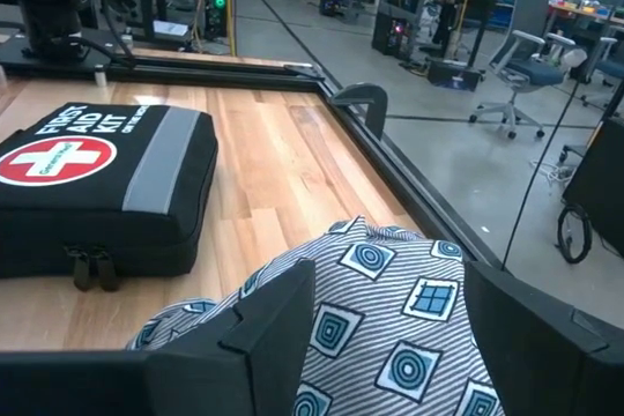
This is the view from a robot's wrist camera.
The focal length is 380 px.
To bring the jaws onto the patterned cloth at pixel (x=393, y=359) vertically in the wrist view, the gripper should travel 3.0 cm down.
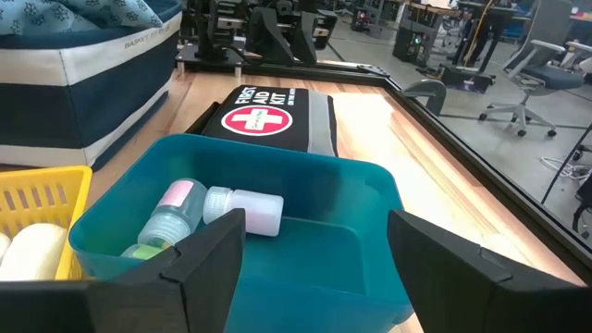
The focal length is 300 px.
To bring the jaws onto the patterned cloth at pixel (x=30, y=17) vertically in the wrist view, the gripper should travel 8.0 cm up.
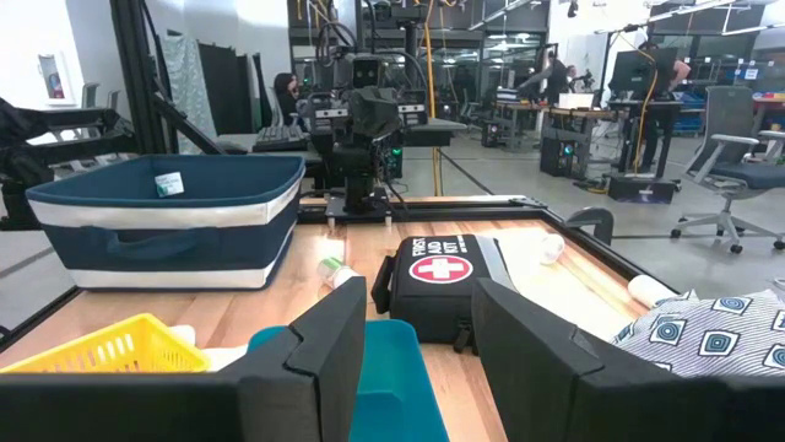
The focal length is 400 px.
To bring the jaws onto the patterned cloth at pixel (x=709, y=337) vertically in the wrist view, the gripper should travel 9.0 cm down.
